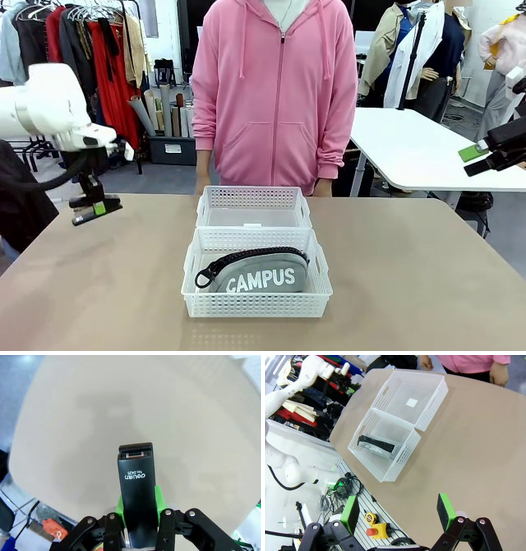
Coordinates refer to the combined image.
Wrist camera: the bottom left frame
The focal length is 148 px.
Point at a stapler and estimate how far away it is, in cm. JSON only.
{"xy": [137, 485], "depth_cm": 11.3}
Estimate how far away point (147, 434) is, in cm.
22.5
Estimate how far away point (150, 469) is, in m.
0.112
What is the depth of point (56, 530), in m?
1.139
